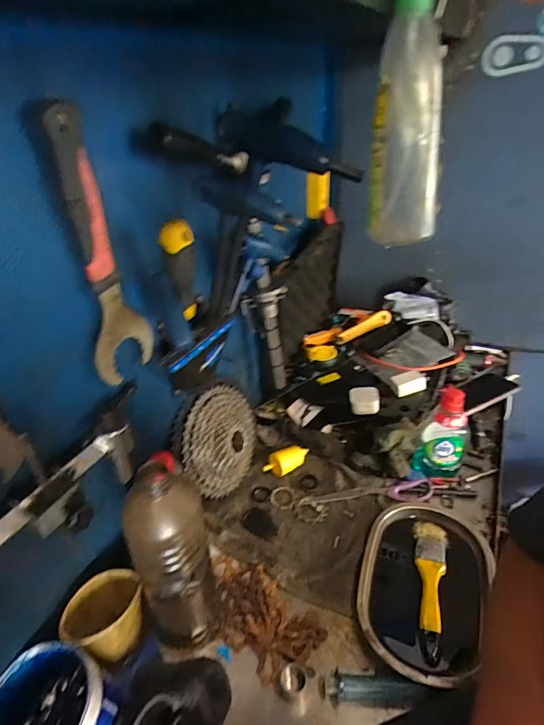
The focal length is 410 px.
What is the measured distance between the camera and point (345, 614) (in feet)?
1.680

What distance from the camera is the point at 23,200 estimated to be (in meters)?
0.337

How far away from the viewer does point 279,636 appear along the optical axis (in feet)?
1.597

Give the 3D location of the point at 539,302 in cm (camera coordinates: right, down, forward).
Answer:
(57.3, -12.8, 88.1)

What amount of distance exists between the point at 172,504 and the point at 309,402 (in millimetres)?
441

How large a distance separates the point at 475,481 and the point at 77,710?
1.947ft

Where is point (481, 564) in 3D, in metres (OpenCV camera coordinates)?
(0.268, 0.259, 0.527)

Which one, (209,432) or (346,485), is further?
(346,485)

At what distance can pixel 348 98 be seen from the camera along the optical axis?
2.374 ft

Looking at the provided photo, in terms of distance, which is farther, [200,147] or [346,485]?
[346,485]

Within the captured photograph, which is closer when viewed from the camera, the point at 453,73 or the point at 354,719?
the point at 354,719

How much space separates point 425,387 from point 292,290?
296mm

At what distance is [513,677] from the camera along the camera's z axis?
0.296 meters

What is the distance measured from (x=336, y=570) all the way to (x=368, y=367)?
1.287 ft

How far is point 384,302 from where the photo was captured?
3.206 ft

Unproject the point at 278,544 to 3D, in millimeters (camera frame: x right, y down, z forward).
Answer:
(10, 257, 581)

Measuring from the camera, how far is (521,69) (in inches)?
26.61

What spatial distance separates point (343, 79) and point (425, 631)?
0.785 m

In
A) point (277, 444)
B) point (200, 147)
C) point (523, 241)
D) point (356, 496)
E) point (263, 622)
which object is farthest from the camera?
point (523, 241)

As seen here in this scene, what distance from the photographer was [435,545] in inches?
21.79

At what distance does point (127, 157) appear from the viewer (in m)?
0.405

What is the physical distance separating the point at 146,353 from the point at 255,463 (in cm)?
32.4

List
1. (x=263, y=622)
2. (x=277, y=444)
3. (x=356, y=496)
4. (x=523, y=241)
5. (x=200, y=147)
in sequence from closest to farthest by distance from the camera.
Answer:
(x=200, y=147) → (x=263, y=622) → (x=356, y=496) → (x=277, y=444) → (x=523, y=241)
